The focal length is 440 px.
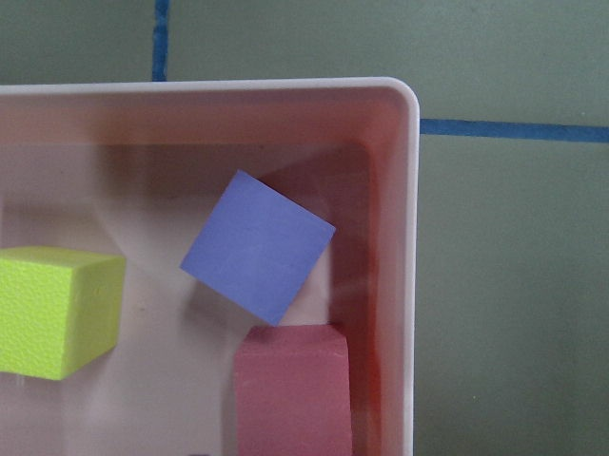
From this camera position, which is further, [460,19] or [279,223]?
[460,19]

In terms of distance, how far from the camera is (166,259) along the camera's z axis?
29.5cm

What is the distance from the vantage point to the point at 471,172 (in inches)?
11.18

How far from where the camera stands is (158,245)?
29.5 centimetres

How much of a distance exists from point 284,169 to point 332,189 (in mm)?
34

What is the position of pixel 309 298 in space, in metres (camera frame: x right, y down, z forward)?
(0.003, 0.048, 0.290)

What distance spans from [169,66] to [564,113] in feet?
0.85

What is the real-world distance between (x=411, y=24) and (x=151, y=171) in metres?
0.20

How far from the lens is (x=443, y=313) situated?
287 millimetres

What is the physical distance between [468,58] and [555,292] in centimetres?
16.1

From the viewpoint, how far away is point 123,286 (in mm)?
297

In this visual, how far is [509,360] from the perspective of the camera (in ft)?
0.94

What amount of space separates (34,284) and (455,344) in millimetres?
253

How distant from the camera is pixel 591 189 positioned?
0.28 meters

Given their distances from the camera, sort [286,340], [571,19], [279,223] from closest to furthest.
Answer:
[279,223] → [286,340] → [571,19]

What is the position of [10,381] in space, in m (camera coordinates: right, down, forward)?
(-0.204, 0.108, 0.304)

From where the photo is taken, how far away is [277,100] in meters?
0.20

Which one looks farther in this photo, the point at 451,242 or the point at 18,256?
the point at 451,242

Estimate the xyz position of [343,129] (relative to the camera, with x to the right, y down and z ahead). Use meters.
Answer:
(0.022, -0.056, 0.255)

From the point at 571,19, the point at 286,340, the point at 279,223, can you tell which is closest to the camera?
the point at 279,223

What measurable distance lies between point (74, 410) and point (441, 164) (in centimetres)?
29.8

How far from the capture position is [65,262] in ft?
0.81

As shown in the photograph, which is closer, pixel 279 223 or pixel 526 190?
pixel 279 223
